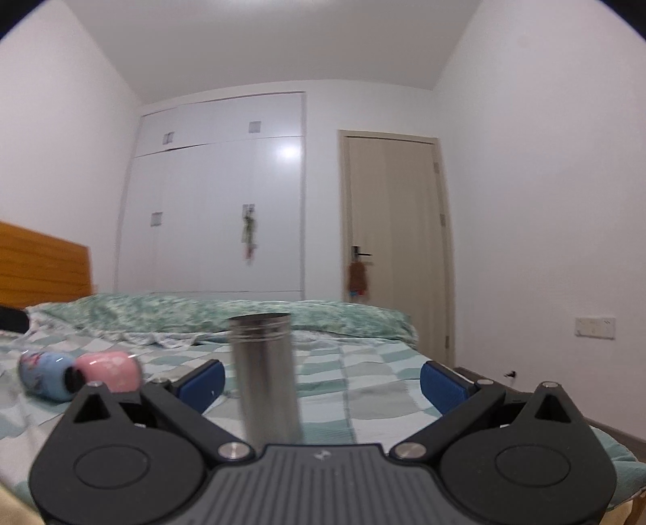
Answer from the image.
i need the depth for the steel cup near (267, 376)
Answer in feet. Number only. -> 0.8
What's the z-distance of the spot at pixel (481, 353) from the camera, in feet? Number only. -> 6.3
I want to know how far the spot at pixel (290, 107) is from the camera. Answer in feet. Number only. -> 7.8
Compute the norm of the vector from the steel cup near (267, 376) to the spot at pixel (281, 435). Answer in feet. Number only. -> 0.2
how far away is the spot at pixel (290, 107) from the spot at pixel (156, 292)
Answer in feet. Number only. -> 6.6
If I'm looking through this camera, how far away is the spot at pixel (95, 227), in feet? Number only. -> 6.3
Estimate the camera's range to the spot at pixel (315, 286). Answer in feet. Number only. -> 7.5
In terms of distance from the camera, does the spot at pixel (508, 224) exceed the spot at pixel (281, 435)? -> yes
